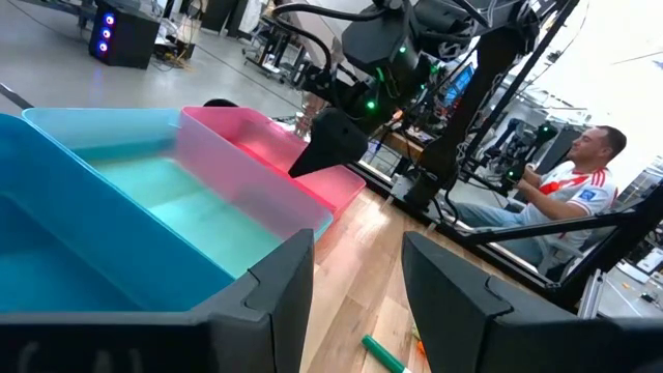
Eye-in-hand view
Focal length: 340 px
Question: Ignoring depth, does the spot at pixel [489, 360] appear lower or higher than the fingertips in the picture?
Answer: The spot at pixel [489, 360] is lower in the picture.

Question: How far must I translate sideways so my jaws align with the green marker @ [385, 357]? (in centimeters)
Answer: Close to 4.0 cm to the right.

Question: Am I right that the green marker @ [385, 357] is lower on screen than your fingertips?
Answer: Yes.

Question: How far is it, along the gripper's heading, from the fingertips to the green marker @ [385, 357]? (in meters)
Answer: 0.150 m ahead.

